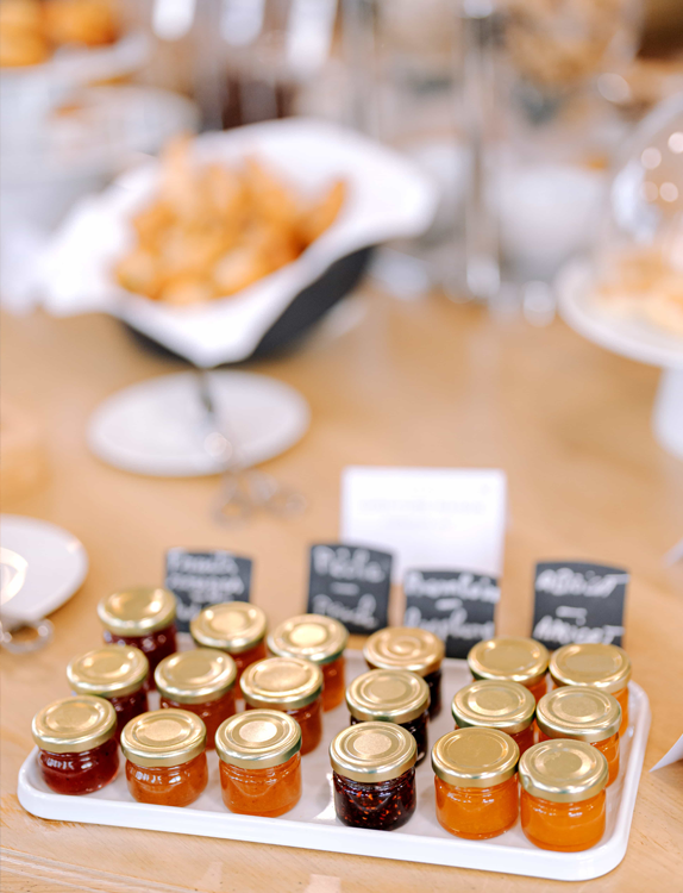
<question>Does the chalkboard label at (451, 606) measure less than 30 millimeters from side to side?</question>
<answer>no</answer>
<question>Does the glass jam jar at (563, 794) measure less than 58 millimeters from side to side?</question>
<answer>yes</answer>
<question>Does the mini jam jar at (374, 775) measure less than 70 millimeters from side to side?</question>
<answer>yes</answer>
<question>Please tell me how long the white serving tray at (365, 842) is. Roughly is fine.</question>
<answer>311 millimeters</answer>
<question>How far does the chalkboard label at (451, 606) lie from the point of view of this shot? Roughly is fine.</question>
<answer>867 millimeters</answer>
